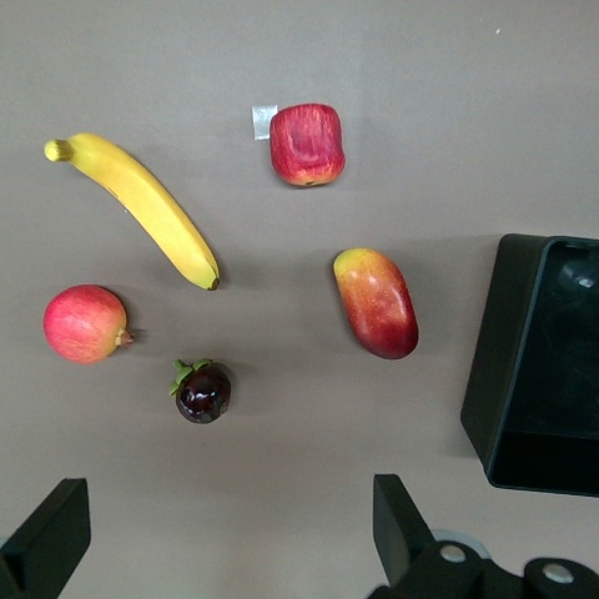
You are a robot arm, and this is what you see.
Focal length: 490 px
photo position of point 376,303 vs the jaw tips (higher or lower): higher
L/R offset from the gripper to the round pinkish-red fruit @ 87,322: left by 16 cm
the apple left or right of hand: right
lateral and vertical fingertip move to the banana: left by 11 cm; up by 13 cm
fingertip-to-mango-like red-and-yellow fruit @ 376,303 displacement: right by 12 cm; up by 4 cm; forward by 30 cm
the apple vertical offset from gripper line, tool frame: up by 18 cm
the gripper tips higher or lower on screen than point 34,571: higher
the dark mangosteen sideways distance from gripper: left by 5 cm
